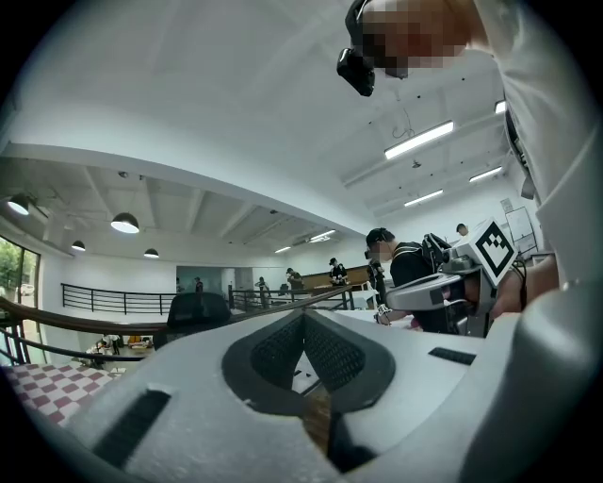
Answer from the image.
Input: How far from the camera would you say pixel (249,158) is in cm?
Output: 140 cm
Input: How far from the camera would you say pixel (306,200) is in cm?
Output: 197 cm
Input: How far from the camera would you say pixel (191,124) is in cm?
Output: 96 cm
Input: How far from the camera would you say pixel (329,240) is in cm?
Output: 640 cm
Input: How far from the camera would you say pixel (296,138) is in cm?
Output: 220 cm
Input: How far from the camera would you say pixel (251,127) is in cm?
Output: 152 cm
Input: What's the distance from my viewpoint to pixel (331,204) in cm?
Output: 253 cm
